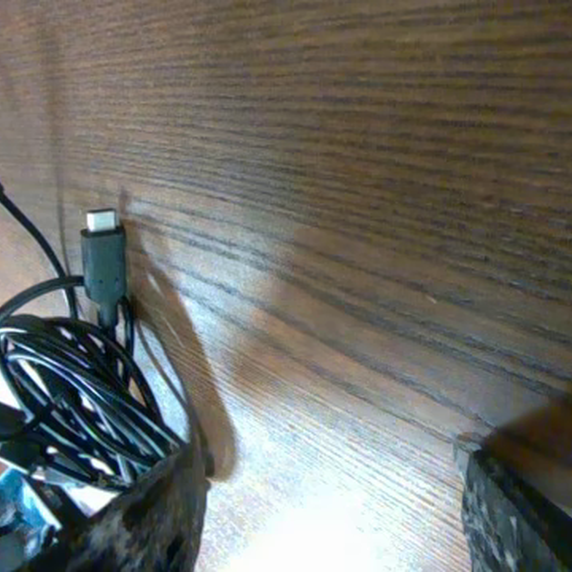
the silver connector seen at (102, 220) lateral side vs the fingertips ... left
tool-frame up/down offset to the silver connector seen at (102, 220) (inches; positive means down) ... -1
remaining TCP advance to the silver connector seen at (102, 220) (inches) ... 3
